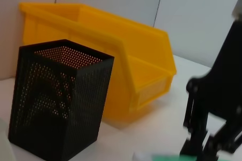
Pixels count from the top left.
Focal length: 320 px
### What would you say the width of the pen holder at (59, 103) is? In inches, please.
about 3.9 inches

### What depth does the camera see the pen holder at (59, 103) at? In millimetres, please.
about 327 millimetres

